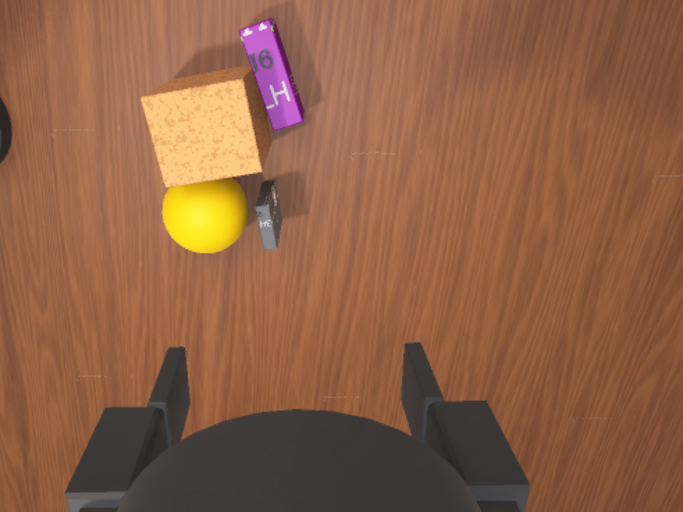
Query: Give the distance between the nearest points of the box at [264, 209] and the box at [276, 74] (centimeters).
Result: 4.9
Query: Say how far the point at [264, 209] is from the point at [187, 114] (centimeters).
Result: 9.0
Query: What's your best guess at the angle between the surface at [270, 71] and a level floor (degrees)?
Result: 0
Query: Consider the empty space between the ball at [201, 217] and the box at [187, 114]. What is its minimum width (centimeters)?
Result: 0.5
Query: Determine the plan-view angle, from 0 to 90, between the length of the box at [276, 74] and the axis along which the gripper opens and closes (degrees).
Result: 72
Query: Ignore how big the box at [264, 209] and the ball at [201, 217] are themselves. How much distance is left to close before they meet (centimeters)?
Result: 1.1
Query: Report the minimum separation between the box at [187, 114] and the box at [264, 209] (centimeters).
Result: 3.1
